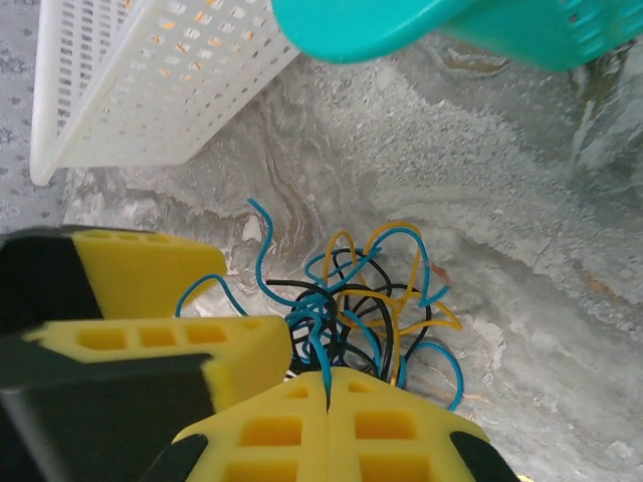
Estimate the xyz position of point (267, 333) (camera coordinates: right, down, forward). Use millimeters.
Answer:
(-15, 25, 106)

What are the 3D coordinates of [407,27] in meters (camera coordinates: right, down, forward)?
(0.014, -0.036, 0.065)

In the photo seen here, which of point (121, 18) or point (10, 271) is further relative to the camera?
point (121, 18)

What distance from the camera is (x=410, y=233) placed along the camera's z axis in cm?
17.9

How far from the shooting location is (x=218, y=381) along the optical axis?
84mm

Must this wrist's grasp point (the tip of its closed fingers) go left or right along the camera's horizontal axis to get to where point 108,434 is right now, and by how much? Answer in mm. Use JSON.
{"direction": "left", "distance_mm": 43}

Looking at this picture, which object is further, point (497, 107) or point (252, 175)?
point (252, 175)

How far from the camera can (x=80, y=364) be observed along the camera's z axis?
77 millimetres

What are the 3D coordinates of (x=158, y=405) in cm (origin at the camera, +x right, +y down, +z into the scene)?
(-3.3, 3.3, 7.9)

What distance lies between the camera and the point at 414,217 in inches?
7.08

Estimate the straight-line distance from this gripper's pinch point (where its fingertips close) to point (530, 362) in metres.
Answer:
0.087

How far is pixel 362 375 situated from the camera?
0.286ft

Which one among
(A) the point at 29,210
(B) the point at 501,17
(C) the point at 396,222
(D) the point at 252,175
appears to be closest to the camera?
(B) the point at 501,17

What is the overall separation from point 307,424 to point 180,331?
0.149 ft

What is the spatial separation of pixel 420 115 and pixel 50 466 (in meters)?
0.179

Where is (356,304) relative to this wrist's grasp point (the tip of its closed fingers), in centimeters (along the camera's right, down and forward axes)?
(1.5, -0.5, 9.8)

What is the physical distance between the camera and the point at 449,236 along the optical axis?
167mm

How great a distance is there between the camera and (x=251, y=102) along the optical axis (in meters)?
0.287

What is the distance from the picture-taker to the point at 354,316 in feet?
0.598

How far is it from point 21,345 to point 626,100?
0.184 m

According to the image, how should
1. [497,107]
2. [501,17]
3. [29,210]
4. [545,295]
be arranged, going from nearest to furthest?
[501,17] → [545,295] → [497,107] → [29,210]

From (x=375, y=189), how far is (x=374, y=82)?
0.058m

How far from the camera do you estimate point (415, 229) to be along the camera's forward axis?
178 mm

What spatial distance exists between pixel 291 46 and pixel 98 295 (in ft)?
0.569

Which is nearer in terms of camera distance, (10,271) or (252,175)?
(10,271)

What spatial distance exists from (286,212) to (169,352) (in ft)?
0.526

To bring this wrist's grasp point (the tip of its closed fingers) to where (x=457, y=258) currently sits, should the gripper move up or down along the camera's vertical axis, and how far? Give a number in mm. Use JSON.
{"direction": "up", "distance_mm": 28}
